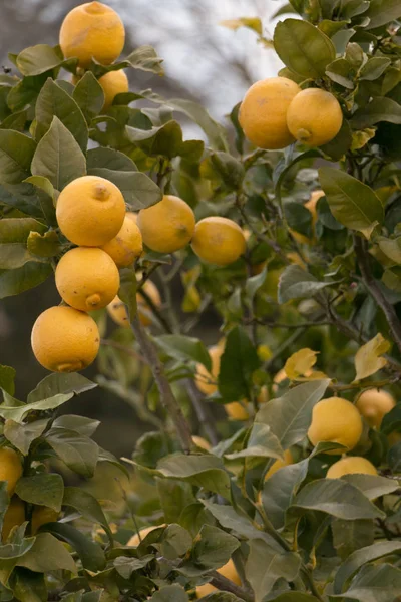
Input: What's the camera's distance to the ripe lemon at <268, 112>, in cm? Roughly is fine. Digits only.
Output: 116
Input: Where along the depth axis is the branch at <162, 384>, counting from the camera, in cm? Roughly is fine. Digits only.
Output: 133
Input: If you measured straight from the surface at <377, 97> to the branch at <162, 384> with a ruler, what would you get, in cm? Roughly is fine. Digits only.
Output: 40
Input: what is distance of the yellow lemon at <90, 211> to the camera
I need it in cm. Roughly is fine. Digits only.
Output: 99
